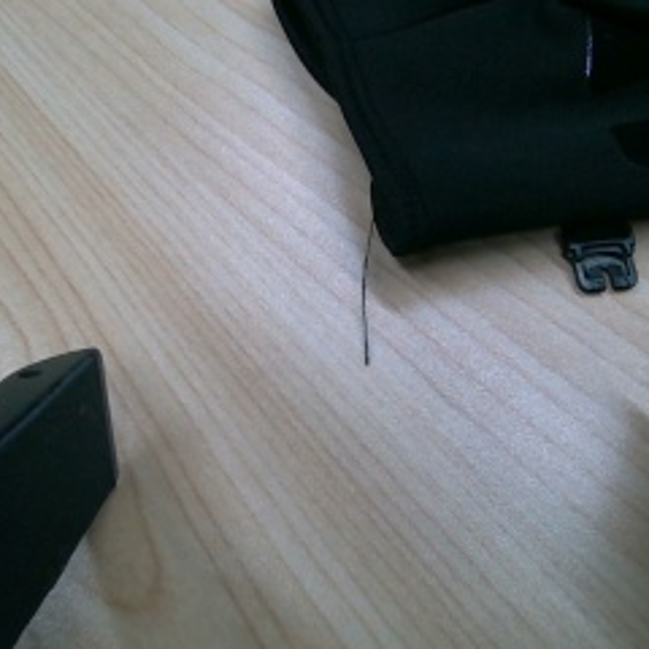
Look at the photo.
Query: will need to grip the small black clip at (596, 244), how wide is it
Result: Around 0.5in
